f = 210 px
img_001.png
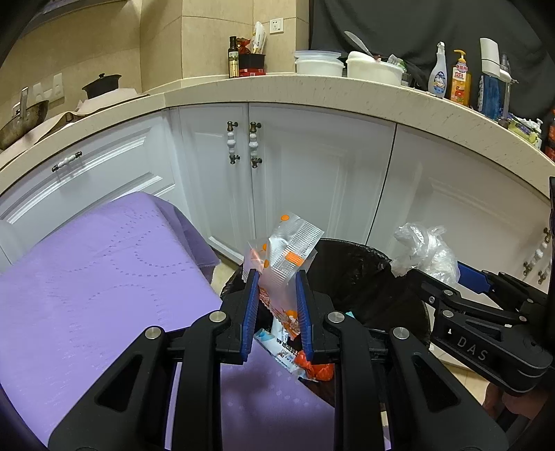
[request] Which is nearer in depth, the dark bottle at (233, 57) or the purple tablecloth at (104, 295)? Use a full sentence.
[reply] Weighing the dark bottle at (233, 57) against the purple tablecloth at (104, 295) for camera distance, the nearer is the purple tablecloth.
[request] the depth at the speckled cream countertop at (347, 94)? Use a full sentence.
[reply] The distance between the lens and the speckled cream countertop at (347, 94) is 299 mm.
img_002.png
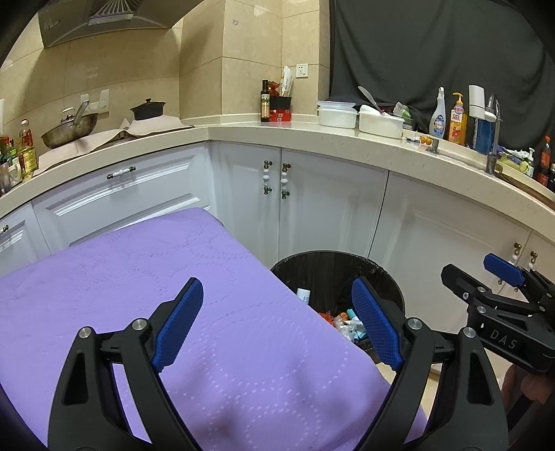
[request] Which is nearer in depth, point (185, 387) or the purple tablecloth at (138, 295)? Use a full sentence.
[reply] Measured from the camera, the closer of point (185, 387) and the purple tablecloth at (138, 295) is point (185, 387).
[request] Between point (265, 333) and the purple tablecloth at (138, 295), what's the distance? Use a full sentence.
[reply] Measured in 3D, the distance from point (265, 333) to the purple tablecloth at (138, 295) is 191 mm.
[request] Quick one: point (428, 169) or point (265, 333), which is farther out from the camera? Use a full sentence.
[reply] Of point (265, 333) and point (428, 169), the camera is farther from point (428, 169).
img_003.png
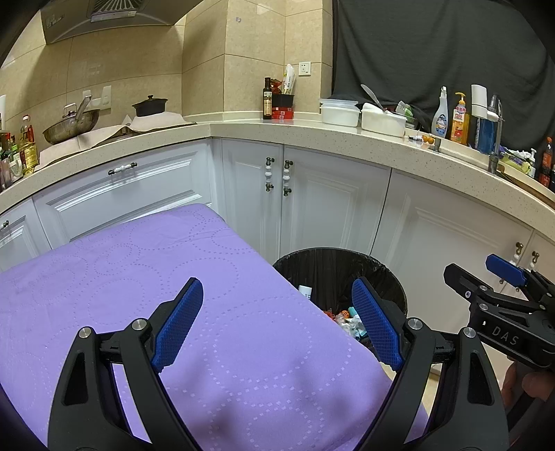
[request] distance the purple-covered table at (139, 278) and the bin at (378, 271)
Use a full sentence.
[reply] The straight-line distance between the purple-covered table at (139, 278) and the bin at (378, 271) is 457 mm.
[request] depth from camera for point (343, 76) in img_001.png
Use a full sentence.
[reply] Along the camera's viewing axis, point (343, 76) in img_001.png is 615 mm out.
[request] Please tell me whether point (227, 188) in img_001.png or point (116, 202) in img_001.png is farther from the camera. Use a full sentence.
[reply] Checking point (227, 188) in img_001.png against point (116, 202) in img_001.png, the farther from the camera turns out to be point (227, 188) in img_001.png.
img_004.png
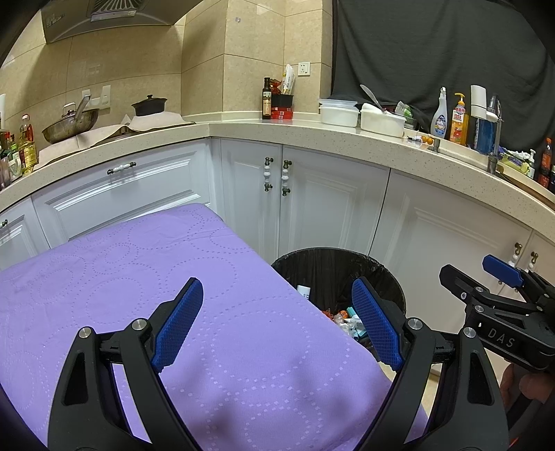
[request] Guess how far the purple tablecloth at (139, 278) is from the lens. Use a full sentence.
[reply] The range from the camera to the purple tablecloth at (139, 278) is 264 mm.
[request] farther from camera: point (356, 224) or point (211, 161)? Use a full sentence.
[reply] Measured from the camera, the farther of point (356, 224) and point (211, 161) is point (211, 161).
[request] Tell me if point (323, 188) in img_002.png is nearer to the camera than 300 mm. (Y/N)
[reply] N
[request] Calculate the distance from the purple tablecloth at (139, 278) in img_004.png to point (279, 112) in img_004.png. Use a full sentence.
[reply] Measured point to point, the purple tablecloth at (139, 278) in img_004.png and point (279, 112) in img_004.png are 1087 mm apart.
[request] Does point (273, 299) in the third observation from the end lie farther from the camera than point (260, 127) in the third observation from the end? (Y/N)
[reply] N
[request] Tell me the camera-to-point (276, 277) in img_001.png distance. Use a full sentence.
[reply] The range from the camera to point (276, 277) in img_001.png is 123 mm.
